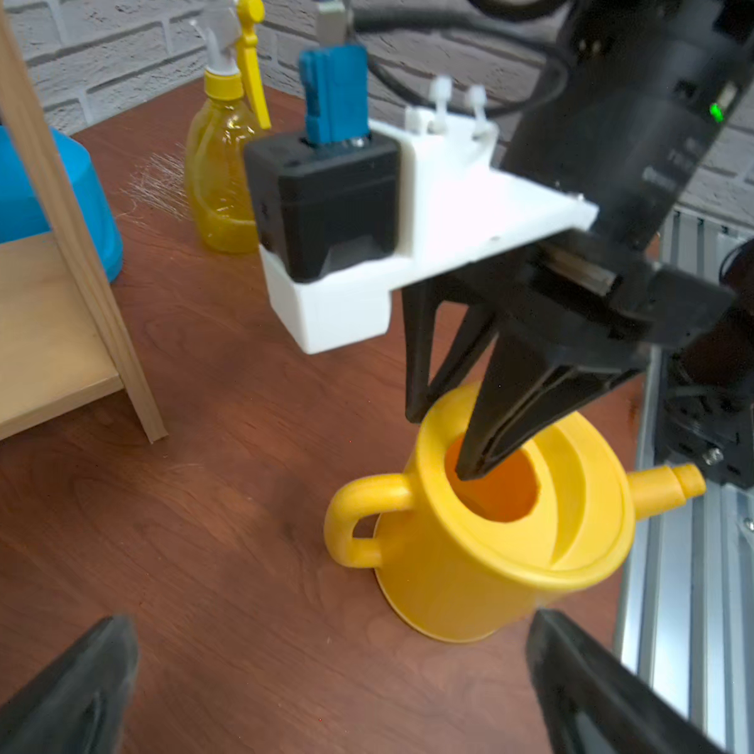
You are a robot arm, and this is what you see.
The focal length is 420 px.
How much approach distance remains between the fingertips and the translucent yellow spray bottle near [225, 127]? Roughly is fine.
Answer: 34 cm.
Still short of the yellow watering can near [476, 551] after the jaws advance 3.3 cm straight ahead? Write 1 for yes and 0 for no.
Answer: 1
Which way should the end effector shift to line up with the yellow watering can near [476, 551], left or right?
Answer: Right.
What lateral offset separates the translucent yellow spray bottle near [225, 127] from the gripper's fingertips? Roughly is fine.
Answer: 9 cm to the left.
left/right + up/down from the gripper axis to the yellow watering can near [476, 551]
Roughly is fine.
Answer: 6 cm to the right, 4 cm down.
